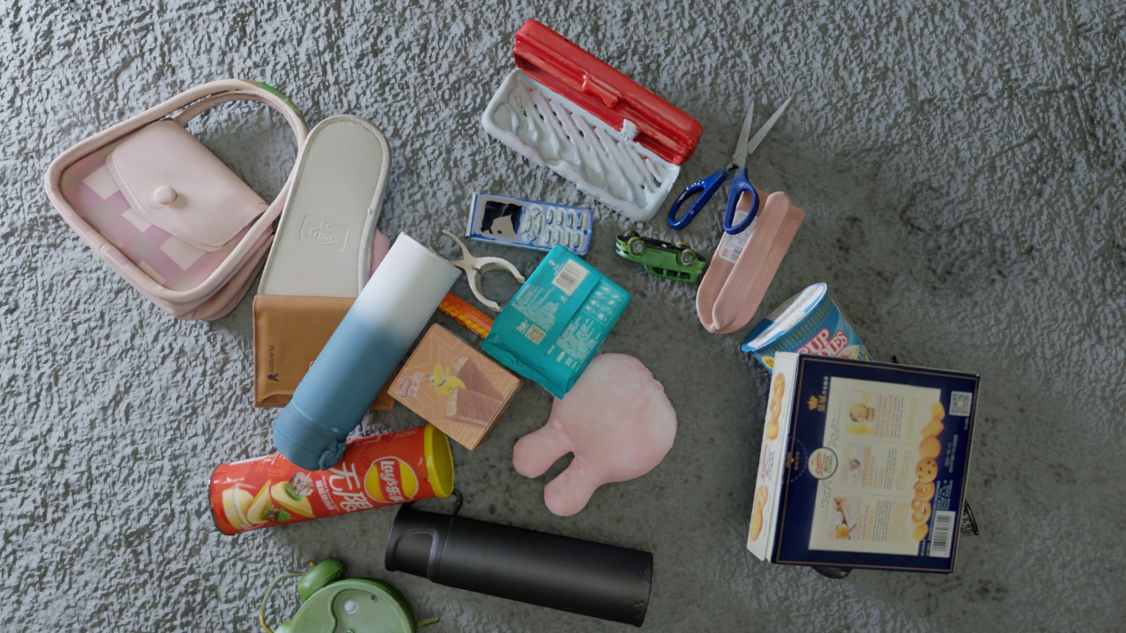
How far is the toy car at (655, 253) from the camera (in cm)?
79.0
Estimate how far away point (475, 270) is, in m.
0.782
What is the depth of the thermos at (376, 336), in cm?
71.1
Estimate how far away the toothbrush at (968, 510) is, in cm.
78.8
